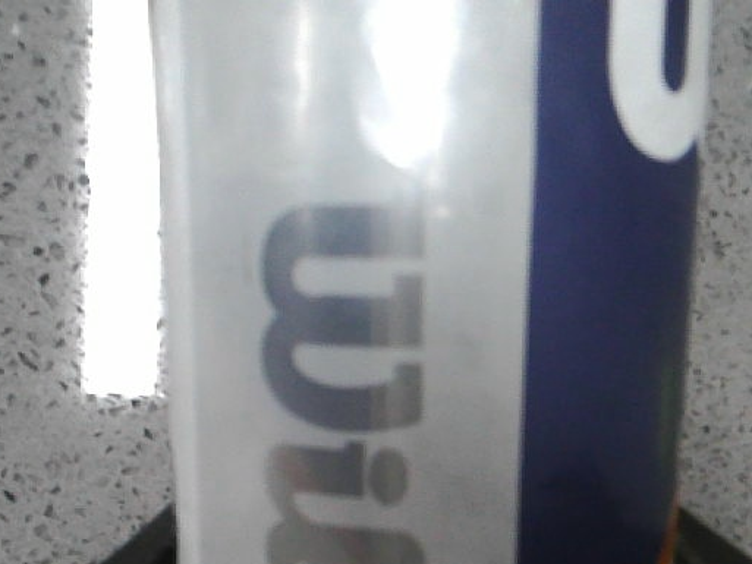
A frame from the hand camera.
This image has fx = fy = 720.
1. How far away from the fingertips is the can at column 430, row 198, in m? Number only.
0.071
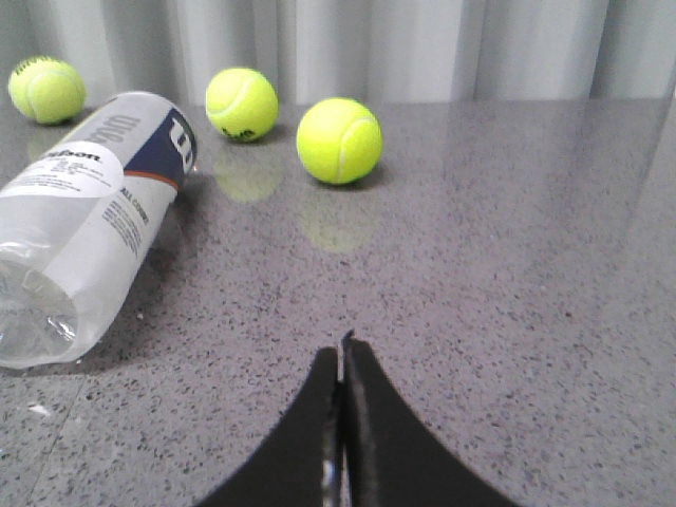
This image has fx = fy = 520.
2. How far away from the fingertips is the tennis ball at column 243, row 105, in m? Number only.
0.409
